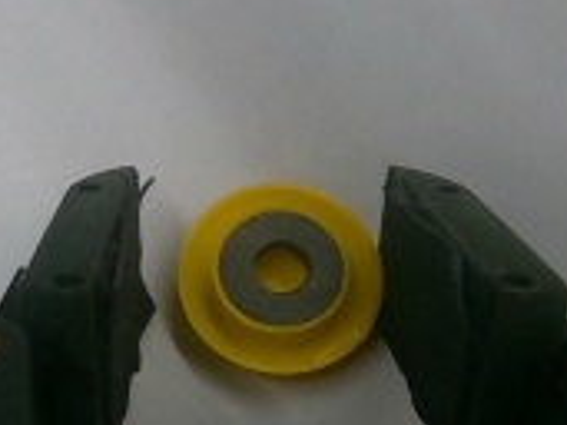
Q1. Depth reading at the point at [114, 134]? No need to be exact.
A1. 12 centimetres from the camera.

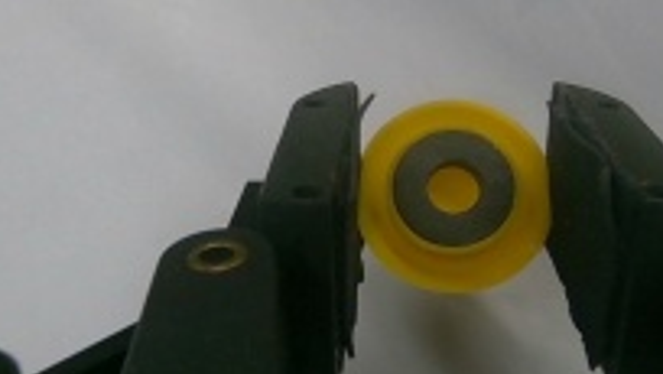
Q2. Depth reading at the point at [125, 216]? No need to be exact.
A2. 15 centimetres from the camera.

